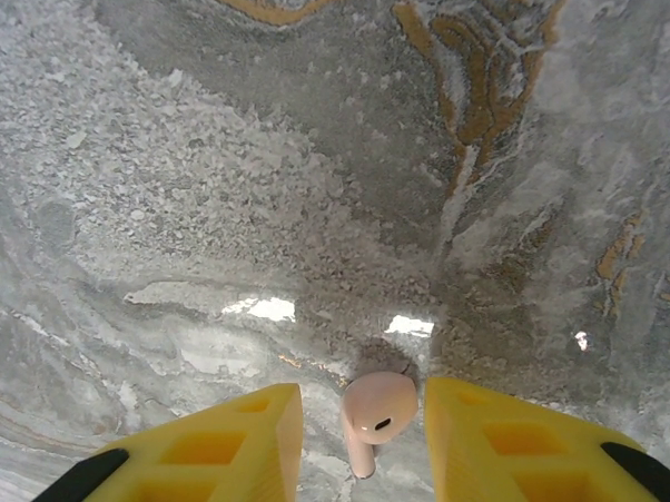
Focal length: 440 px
The lateral and vertical move bringing the gripper in line with the pale pink earbud seen at 376,407 is 0.3 cm right and 0.0 cm down.
